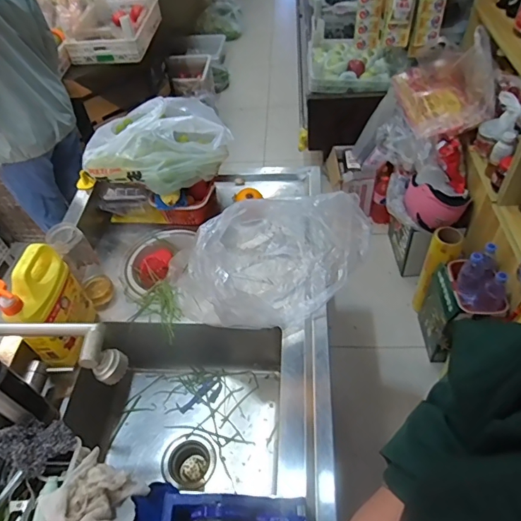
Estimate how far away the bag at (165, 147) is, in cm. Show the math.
Edge pixels: (90, 175), (224, 123)
Actual size ≈ 33.6 cm
Apparent size = √((224 - 90)² + (175 - 123)²) = 144 px
Focal length ≈ 440 px
Distance = focal length · actual size / apparent size = 440 · 33.6 / 144 = 102.7 cm
